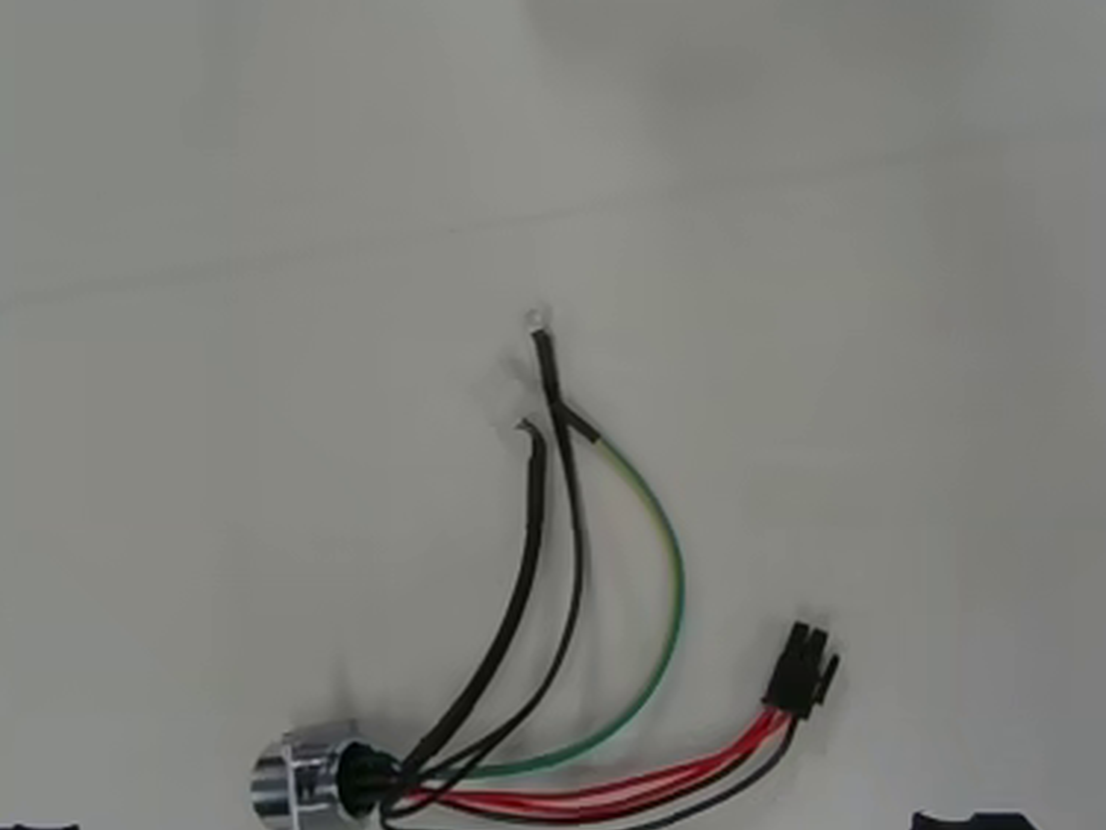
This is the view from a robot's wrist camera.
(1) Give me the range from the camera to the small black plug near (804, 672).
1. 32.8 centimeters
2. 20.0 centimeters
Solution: 1
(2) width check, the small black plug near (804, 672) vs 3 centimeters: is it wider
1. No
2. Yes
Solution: 1
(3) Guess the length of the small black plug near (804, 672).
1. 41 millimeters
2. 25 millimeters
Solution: 2
